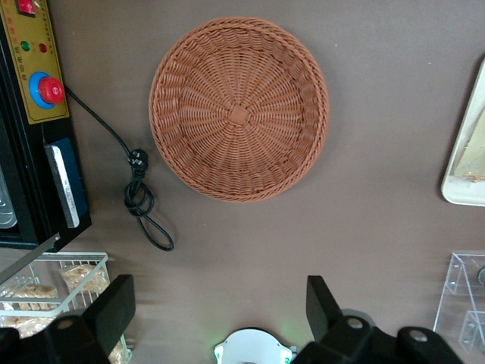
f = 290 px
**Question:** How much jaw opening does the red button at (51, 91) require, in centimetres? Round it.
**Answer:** Maybe 4 cm.

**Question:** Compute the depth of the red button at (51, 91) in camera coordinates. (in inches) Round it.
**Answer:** 18 in.

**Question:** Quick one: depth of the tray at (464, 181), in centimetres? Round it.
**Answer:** The tray at (464, 181) sits about 52 cm away.

